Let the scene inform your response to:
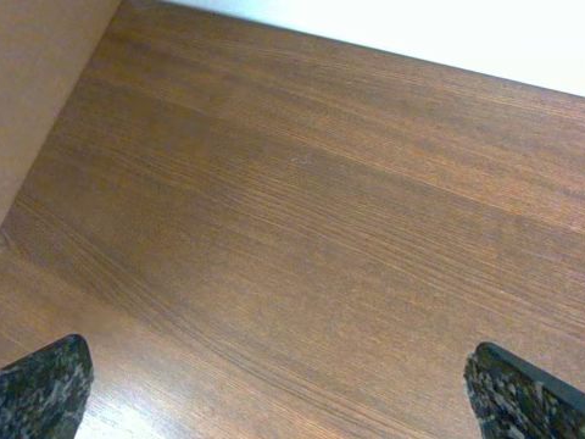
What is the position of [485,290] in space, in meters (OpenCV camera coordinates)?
(0.198, 0.073, 0.405)

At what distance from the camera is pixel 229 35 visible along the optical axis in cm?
55.8

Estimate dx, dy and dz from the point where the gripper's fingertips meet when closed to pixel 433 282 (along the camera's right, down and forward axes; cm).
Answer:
(15.0, 3.2, 32.3)

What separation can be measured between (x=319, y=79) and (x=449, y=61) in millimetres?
156

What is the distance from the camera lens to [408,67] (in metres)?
0.49

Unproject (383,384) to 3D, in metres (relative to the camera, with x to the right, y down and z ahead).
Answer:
(0.093, 0.169, 0.403)

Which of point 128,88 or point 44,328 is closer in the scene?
point 44,328

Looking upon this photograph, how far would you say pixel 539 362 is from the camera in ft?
1.24

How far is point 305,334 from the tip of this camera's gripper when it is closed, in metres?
0.35

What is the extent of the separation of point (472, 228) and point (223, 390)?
323 millimetres

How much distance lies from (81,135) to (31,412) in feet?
1.92

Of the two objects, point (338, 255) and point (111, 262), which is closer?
point (338, 255)

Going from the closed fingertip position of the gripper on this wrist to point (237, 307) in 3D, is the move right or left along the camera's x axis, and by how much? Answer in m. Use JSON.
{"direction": "left", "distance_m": 0.062}

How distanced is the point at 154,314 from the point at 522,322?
405 mm

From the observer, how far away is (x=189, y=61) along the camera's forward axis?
56.2 centimetres

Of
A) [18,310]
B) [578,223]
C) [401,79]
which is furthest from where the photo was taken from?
[18,310]

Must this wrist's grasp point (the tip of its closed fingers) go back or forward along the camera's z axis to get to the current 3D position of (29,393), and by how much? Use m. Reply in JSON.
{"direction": "back", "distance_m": 0.025}

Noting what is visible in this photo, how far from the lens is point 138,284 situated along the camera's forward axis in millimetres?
491

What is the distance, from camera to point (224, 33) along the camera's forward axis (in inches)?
22.09

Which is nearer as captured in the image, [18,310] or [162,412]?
[162,412]

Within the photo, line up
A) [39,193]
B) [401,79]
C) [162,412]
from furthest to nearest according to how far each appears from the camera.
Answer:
[39,193] → [401,79] → [162,412]

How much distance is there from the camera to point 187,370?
45.1 centimetres

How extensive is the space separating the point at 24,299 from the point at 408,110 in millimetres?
553

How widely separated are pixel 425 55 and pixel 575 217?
24.6 centimetres

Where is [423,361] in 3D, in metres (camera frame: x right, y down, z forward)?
(0.133, 0.144, 0.401)

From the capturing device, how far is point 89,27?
584 mm

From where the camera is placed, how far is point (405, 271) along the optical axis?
0.43 meters
